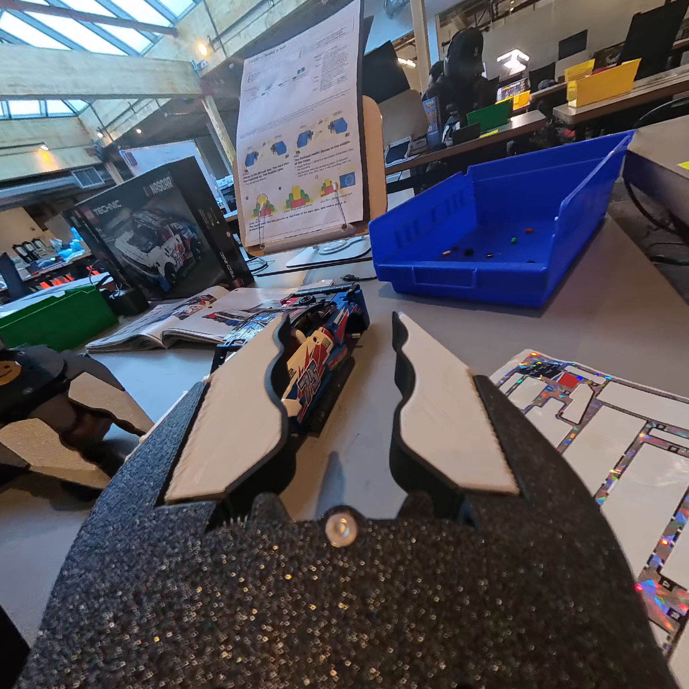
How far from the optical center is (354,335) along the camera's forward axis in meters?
0.321

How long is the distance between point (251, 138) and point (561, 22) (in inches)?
247.81

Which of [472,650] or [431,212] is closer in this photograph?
[472,650]

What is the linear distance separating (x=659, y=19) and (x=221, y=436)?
3.843 metres

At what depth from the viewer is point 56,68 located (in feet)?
14.166

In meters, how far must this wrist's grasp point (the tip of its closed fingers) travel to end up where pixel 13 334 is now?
0.801

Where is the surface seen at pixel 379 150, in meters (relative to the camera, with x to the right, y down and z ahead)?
(0.062, -0.342, 0.510)

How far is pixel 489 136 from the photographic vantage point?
1299 mm

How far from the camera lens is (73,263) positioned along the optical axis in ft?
11.358

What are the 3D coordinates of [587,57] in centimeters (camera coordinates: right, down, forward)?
(307.1, -362.4, 365.1)

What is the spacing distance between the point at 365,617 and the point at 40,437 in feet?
0.998

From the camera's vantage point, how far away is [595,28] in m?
3.787

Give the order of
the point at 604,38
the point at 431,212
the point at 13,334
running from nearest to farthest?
the point at 431,212 → the point at 13,334 → the point at 604,38

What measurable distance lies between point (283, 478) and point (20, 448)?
274mm

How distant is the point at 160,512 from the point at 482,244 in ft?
1.686

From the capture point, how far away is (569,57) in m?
3.710

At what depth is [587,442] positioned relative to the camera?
0.570 feet

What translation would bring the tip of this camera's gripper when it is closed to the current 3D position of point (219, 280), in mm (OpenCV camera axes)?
(-281, -130, 496)

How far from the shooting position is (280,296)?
0.543m

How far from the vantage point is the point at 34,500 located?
0.281 metres

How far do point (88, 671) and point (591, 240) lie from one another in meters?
0.518

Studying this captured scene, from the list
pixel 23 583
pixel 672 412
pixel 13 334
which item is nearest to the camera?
pixel 672 412

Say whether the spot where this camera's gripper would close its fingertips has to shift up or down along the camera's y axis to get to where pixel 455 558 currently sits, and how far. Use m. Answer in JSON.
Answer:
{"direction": "down", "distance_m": 0.050}

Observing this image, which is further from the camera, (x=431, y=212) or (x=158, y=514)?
(x=431, y=212)

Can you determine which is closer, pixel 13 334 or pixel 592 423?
pixel 592 423

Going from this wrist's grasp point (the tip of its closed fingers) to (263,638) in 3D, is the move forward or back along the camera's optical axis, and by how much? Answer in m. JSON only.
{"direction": "back", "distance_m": 0.113}

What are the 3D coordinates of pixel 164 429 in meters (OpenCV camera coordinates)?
(-0.047, 0.022, 0.075)
